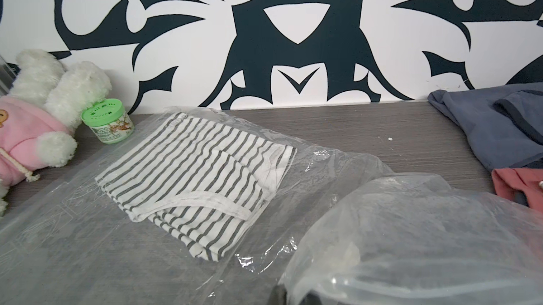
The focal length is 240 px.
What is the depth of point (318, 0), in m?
0.416
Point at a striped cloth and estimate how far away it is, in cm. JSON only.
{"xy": [197, 179], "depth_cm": 37.5}
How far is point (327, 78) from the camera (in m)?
0.507
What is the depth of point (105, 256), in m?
0.300
